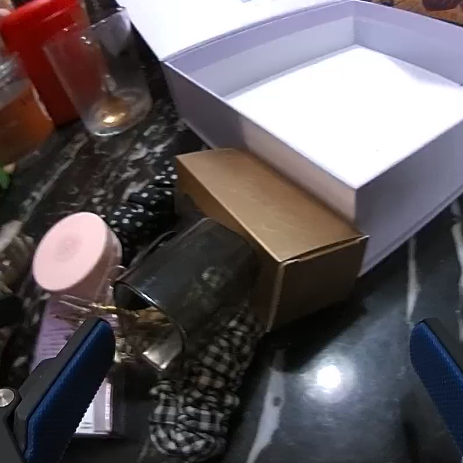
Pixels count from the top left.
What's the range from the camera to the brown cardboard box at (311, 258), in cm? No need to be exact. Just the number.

12

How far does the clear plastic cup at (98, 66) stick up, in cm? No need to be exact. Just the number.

11

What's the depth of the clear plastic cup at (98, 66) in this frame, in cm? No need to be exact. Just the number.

27

